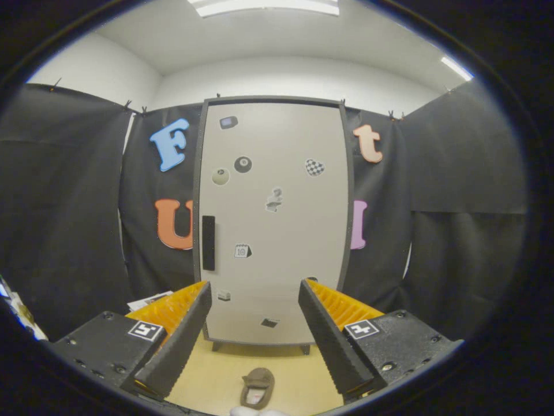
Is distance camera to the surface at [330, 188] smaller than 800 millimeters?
Yes
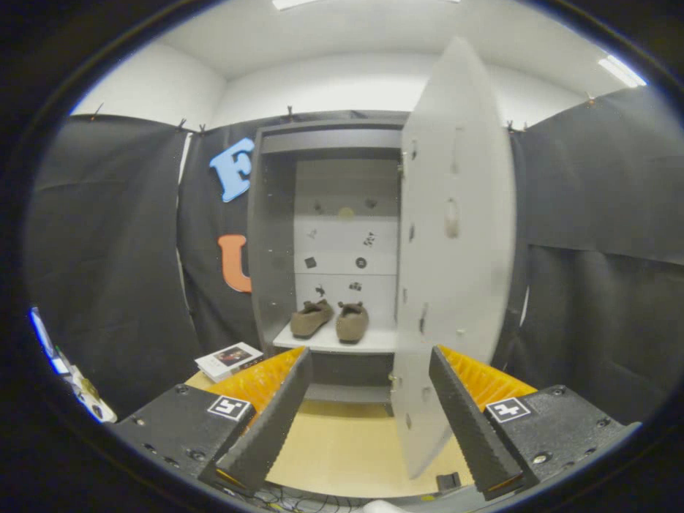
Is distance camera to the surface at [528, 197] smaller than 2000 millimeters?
Yes
